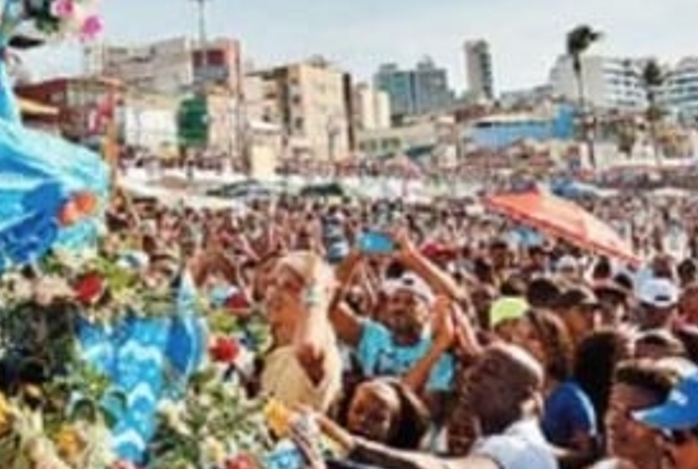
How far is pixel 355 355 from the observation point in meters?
6.85

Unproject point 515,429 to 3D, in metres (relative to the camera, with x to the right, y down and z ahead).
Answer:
(0.60, 0.72, 3.96)

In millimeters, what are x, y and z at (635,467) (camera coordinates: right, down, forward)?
(928, 763, 3592)

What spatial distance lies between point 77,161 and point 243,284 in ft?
14.0

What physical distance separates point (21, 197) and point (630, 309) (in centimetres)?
676

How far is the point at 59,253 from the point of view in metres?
3.23

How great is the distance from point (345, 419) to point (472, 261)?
9.47 meters

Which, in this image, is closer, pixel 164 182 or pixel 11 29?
pixel 11 29

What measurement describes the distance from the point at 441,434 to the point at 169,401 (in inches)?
69.2

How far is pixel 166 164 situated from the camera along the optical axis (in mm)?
42022

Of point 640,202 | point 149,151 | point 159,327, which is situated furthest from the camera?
point 640,202

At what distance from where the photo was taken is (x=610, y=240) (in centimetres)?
1391

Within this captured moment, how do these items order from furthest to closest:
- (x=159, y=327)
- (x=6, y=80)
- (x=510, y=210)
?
(x=510, y=210), (x=6, y=80), (x=159, y=327)

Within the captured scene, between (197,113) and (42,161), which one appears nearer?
(42,161)

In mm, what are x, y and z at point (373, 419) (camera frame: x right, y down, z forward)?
(90, 785, 4448)

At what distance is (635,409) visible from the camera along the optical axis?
347cm

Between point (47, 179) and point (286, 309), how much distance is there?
1906 mm

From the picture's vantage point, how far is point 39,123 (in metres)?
5.24

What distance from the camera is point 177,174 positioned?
108 ft

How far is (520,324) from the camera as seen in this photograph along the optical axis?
6.07m

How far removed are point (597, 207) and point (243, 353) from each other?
6647cm

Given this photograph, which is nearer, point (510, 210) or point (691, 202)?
point (510, 210)

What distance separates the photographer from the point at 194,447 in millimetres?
3215
